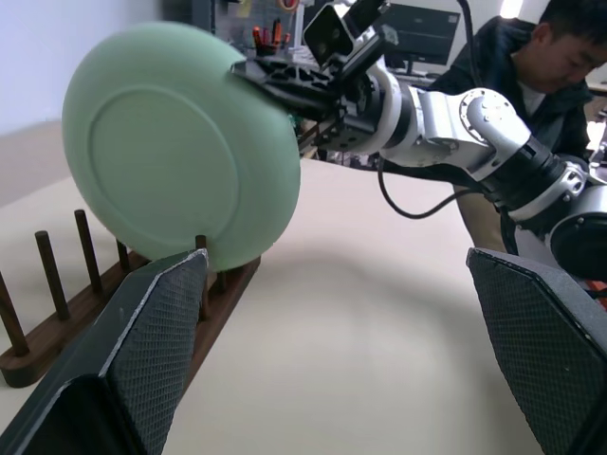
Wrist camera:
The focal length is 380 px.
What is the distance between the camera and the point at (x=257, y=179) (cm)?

The distance from the camera to the point at (x=257, y=179) is 25.2 cm.

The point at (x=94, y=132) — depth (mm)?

The point at (x=94, y=132) is at a depth of 251 mm.

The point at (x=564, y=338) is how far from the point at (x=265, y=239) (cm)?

A string stretched from the point at (x=265, y=239) to the point at (x=564, y=338) would measure 23.0 cm.

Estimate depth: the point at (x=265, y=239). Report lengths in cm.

The point at (x=265, y=239) is at a depth of 28.2 cm.

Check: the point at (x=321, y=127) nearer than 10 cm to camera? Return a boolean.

False

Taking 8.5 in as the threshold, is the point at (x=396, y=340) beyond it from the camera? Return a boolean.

True

